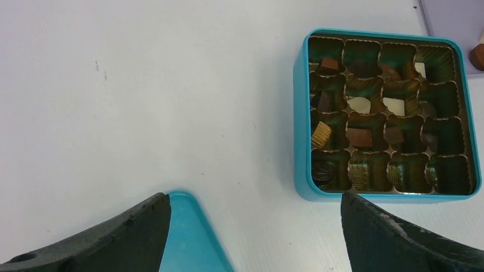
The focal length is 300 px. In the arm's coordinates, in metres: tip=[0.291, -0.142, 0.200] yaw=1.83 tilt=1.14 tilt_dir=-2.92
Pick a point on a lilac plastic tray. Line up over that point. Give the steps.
Lilac plastic tray: at (458, 12)
Where the gripper would land: (245, 221)
Error right in the picture: about 0.296 m
Error up in the picture: about 0.282 m
Picture right, in the arm's axes = (cos(yaw), sin(yaw)) = (cos(1.83), sin(1.83)) = (-0.256, 0.967)
Picture up, in the arm's axes = (-sin(yaw), cos(yaw)) = (-0.967, -0.256)
Move = error right * picture right + error up * picture up = 0.296 * (-0.256, 0.967) + 0.282 * (-0.967, -0.256) = (-0.348, 0.214) m
Goal = tip + move = (0.291, -0.142) + (-0.348, 0.214) = (-0.057, 0.072) m
Length of the move = sqrt((-0.348)^2 + 0.214^2) = 0.409 m
Already lined up (within 0.02 m)? 0.409 >= 0.02, so no
